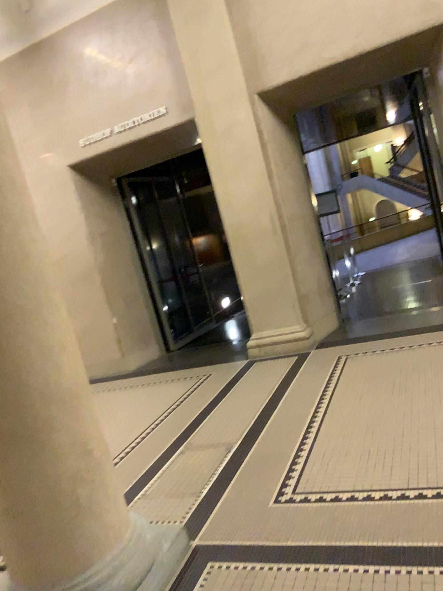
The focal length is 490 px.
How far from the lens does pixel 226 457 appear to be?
10.5 ft

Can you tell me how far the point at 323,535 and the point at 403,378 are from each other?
181 centimetres

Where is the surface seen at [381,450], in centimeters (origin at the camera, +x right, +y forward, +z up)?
(90, 276, -90)

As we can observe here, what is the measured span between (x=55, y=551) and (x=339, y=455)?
160cm

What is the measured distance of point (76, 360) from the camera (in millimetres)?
2064

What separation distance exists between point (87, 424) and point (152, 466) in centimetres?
139

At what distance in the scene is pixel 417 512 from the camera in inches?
85.5

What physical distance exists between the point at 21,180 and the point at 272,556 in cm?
189

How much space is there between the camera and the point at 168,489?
2957 mm

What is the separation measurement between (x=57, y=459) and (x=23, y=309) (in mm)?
600

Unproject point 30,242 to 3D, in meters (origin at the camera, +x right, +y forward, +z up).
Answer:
(-0.75, 1.93, 0.18)

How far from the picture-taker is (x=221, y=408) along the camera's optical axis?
408 centimetres

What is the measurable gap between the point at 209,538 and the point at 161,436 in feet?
4.89

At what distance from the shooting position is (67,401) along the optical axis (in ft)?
6.48

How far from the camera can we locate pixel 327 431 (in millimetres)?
3170

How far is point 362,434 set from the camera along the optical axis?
301cm

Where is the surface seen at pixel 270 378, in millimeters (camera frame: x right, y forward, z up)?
(455, 4531, -822)

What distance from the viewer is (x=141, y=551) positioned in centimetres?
209
